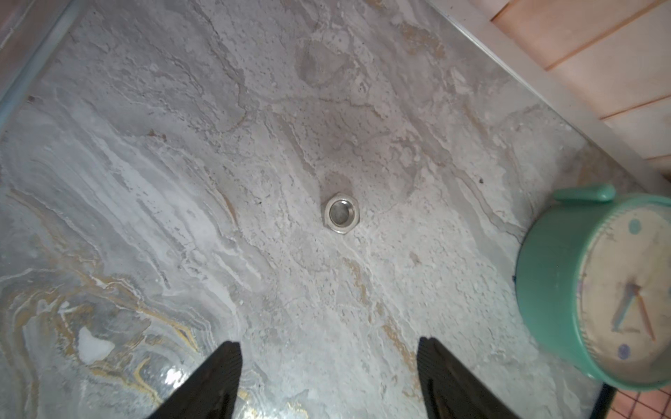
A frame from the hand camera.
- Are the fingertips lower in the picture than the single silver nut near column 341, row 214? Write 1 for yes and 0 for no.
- 1.
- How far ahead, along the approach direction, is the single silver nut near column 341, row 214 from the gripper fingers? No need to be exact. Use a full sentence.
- The approach-axis offset between the TCP and the single silver nut near column 341, row 214 is 3 inches.
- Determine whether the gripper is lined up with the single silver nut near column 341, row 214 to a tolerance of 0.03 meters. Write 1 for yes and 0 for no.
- 1
